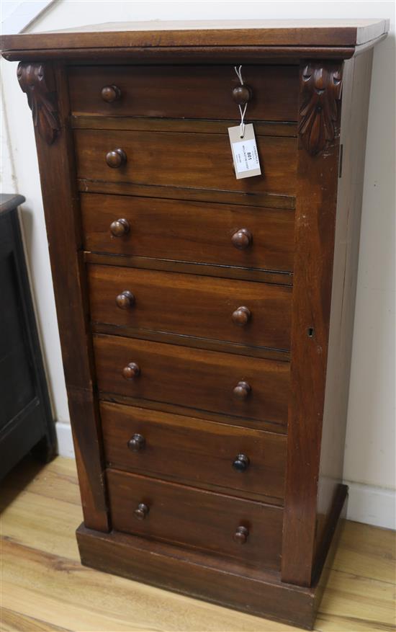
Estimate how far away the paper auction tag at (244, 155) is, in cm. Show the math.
Edges: (240, 124), (249, 178)
Physical size ≈ 10.0 cm
Size in the image = √((249 - 240)² + (178 - 124)²) = 55 px
Focal length ≈ 650 px
Depth = focal length · physical size / size in the image = 650 · 10.0 / 55 = 118.2 cm
